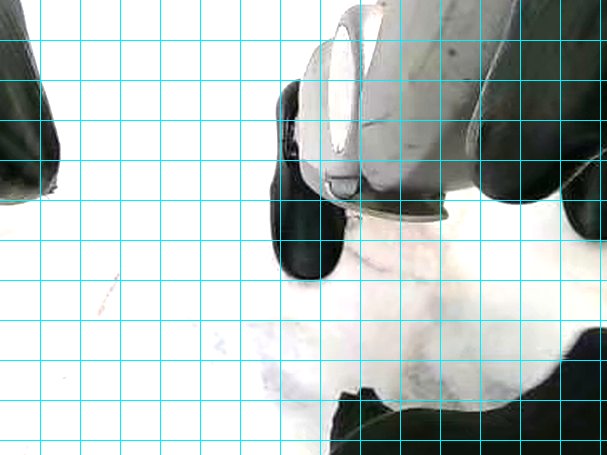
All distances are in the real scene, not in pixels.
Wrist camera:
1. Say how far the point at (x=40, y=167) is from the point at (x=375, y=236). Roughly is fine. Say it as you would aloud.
fifty-three centimetres
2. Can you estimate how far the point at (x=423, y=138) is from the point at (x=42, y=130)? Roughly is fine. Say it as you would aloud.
sixteen centimetres
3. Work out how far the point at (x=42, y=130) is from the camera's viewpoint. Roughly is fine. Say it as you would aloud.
nine centimetres
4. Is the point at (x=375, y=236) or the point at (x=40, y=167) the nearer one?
the point at (x=40, y=167)
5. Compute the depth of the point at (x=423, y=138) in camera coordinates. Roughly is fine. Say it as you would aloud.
twenty-three centimetres
